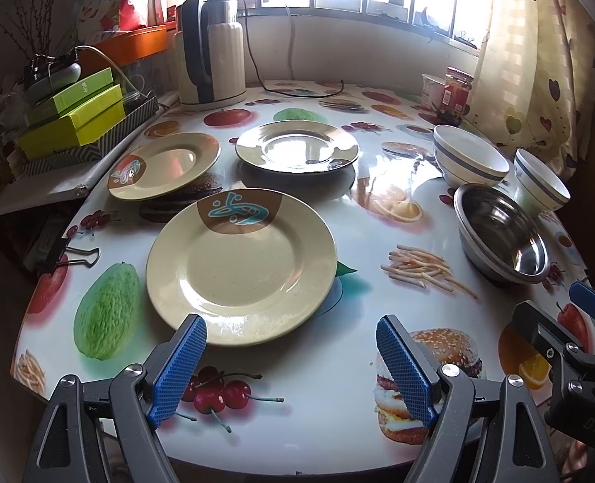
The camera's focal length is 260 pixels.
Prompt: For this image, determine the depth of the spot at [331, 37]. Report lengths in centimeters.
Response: 52.2 centimeters, roughly.

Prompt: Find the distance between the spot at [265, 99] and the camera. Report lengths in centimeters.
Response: 46.9 centimeters.

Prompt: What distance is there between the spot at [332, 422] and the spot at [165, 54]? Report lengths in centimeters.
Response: approx 84.1 centimeters

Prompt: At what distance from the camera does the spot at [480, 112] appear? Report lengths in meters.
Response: Its depth is about 0.520 meters.

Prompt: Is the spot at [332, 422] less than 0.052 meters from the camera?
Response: No

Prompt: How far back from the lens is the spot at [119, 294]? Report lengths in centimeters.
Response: Around 17.1 centimeters.

